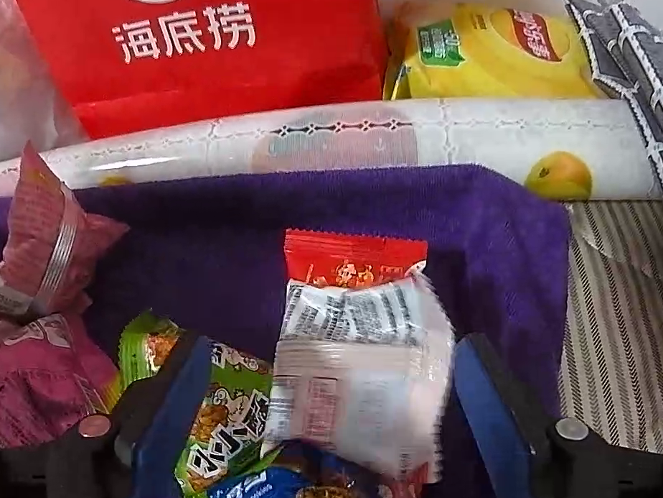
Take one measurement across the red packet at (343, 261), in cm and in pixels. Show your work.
Actual size ~ 5.0 cm
Edge pixels: (284, 256), (414, 267)
Apparent size = sqrt((414 - 284)**2 + (267 - 256)**2) = 130 px
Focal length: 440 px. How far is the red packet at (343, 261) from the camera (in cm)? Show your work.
Distance = focal length * actual size / apparent size = 440 * 5.0 / 130 = 16.9 cm
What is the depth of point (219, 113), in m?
0.265
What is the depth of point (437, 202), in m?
0.203
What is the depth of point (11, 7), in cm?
25.3
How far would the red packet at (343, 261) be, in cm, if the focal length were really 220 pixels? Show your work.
Distance = focal length * actual size / apparent size = 220 * 5.0 / 130 = 8.5 cm
